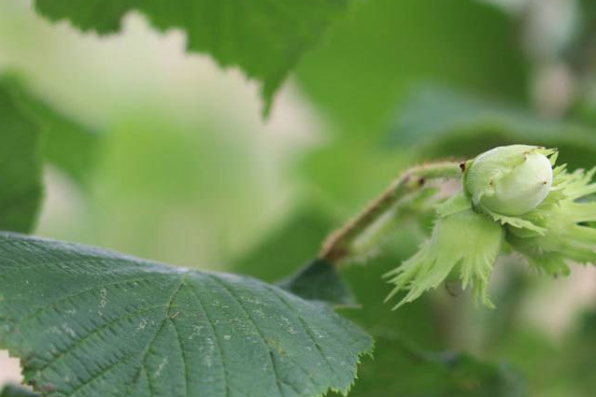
Would the green hazelnut make it through a 2.9 cm-wide passage?
=> yes
Compute the real length of the hairy stem at (385,204).
=> 3.2 cm
Can I get the width of the hairy stem at (385,204)?
=> 0.3 cm
Find the depth of the dark green leaf at (149,345).
=> 28.0 cm
